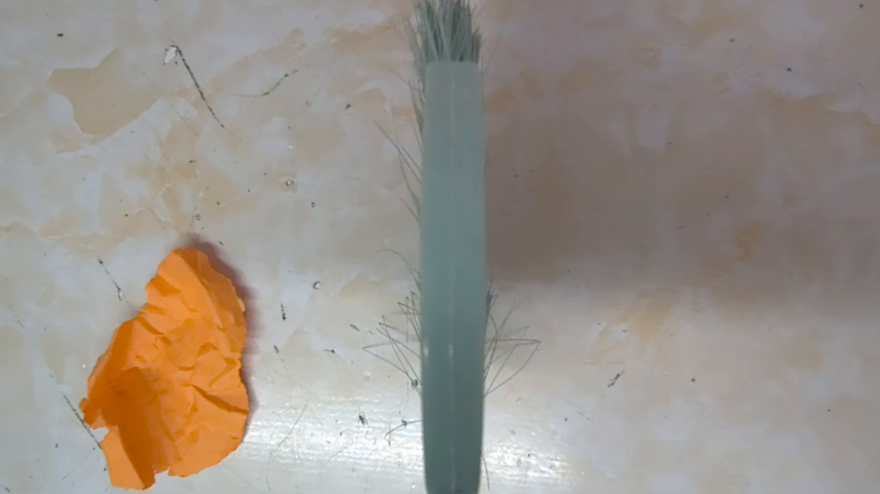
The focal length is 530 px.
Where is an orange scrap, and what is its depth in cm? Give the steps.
Pixel: (168, 396)
Endpoints: (159, 266), (168, 470)
Size in pixels = √((168 − 159)² + (470 − 266)²) = 204 px
Real size ≈ 7.8 cm
Distance from the camera = focal length × real size / size in pixels = 530 × 7.8 / 204 = 20.3 cm
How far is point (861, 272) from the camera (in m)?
0.209
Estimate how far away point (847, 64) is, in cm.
20.4
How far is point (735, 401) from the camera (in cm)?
21.4
